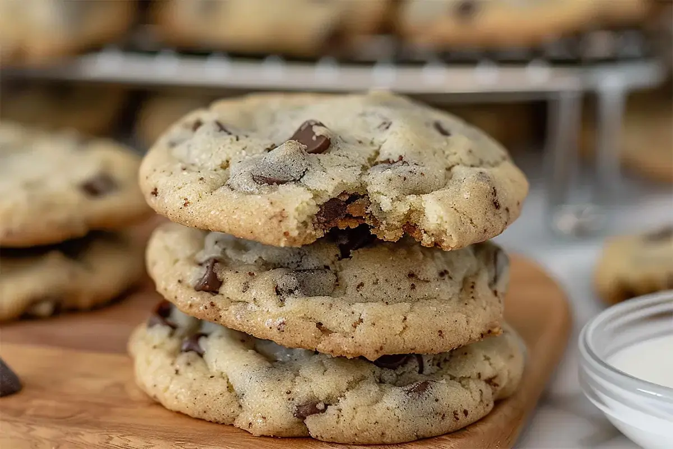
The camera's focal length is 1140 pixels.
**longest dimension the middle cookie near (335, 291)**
~7.8 centimeters

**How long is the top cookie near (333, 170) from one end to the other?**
~8.4 centimeters

